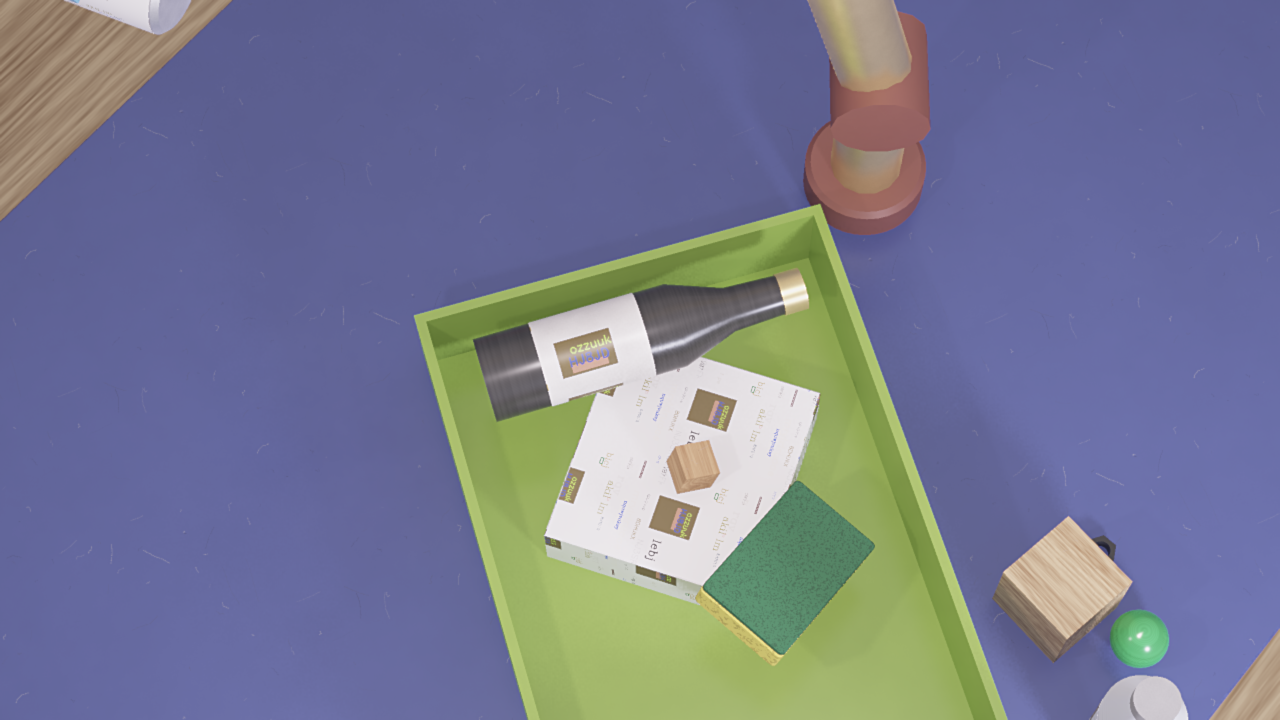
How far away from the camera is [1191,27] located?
182.9 centimetres

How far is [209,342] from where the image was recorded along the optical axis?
1738 mm

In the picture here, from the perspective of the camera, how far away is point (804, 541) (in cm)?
159.1

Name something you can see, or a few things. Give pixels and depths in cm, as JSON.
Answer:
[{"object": "bottle", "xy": [624, 340], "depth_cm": 161.6}, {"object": "box", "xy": [635, 488], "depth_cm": 163.5}]

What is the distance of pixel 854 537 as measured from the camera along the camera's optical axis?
5.252 feet

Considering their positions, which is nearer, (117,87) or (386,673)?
(386,673)

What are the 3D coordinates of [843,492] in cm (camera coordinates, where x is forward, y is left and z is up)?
(168.4, -14.5, -9.4)

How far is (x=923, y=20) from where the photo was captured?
1.835 metres

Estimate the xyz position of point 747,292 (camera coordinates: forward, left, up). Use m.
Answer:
(1.639, -0.074, 0.047)

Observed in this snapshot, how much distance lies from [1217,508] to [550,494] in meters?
0.474

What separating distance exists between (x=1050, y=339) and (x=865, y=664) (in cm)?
28.4

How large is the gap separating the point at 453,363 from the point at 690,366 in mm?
181

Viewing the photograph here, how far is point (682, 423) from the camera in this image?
165.3 centimetres

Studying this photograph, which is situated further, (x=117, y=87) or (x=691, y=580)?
(x=117, y=87)

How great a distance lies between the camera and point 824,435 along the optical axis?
5.579 feet

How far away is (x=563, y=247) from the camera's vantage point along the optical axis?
1.764 m

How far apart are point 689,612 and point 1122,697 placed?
12.27 inches
